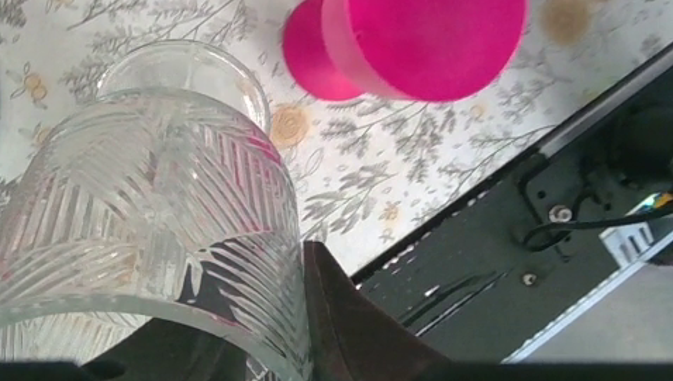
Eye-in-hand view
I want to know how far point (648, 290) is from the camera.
approximately 50.1 centimeters

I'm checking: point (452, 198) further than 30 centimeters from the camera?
yep

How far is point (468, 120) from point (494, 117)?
approximately 2.1 centimeters

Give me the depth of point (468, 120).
approximately 44.6 centimeters

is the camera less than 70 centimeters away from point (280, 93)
yep

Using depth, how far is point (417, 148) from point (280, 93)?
approximately 10.6 centimeters

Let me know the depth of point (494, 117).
approximately 45.0 centimeters

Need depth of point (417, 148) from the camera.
approximately 43.8 centimeters

